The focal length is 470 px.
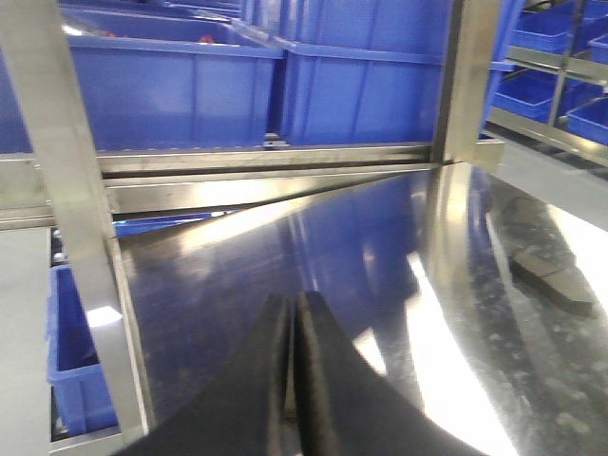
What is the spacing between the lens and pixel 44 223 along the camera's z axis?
63.0 cm

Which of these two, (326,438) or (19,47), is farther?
(19,47)

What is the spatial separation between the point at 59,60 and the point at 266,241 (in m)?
0.317

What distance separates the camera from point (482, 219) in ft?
2.181

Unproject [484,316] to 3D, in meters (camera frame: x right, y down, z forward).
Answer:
(0.198, 0.113, 0.486)

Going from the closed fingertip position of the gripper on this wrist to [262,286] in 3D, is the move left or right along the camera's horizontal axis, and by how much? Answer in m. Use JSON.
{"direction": "left", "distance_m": 0.035}

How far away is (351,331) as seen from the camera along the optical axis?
1.531 ft

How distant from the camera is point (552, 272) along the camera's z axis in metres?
0.531

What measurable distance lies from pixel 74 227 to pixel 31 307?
106.5 centimetres

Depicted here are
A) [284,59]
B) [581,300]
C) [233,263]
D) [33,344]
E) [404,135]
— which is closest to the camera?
[581,300]

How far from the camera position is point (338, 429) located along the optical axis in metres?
0.063

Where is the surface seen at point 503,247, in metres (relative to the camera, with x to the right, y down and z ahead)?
(0.269, 0.051, 0.602)

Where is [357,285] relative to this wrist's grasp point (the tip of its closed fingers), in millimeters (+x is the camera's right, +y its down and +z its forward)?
(73, 59, 411)

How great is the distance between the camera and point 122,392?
0.739 meters

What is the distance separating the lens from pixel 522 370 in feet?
1.381

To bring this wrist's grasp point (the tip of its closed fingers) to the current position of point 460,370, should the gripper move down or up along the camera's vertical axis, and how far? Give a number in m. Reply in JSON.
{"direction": "down", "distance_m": 0.116}

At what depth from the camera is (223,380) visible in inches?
3.06

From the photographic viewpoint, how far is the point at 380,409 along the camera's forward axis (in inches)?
2.70

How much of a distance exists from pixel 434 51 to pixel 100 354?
0.729 metres

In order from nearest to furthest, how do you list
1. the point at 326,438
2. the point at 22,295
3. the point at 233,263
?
1. the point at 326,438
2. the point at 233,263
3. the point at 22,295

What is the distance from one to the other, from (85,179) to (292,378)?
1.731ft

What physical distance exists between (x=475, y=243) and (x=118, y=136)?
1.773 feet

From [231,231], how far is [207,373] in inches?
9.89

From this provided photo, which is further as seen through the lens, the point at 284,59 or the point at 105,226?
the point at 284,59

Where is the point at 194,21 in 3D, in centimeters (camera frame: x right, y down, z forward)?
(-21.9, -41.4, 104.6)

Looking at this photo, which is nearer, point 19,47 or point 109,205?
point 19,47

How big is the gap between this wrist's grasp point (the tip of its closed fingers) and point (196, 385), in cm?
32.8
